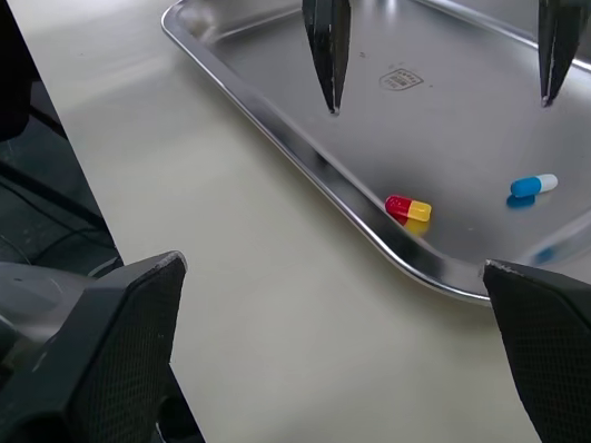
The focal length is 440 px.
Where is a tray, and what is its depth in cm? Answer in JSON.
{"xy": [441, 121], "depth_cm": 22.4}
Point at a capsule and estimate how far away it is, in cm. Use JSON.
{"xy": [535, 185], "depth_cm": 17.8}
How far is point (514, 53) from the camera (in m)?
0.262
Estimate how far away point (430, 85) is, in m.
0.248
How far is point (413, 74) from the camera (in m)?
0.258
